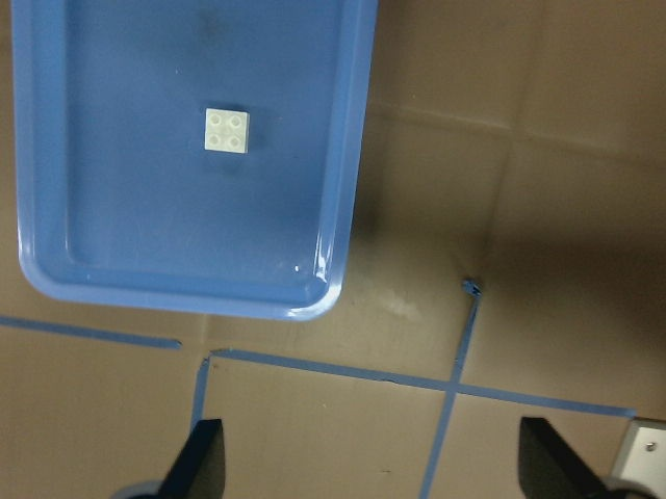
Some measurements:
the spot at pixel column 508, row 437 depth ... 510 millimeters
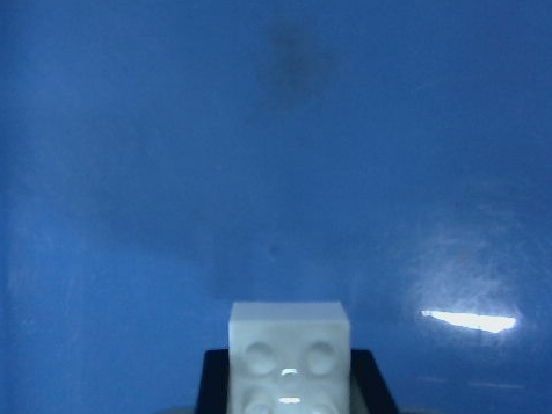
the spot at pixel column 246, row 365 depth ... 139 millimeters
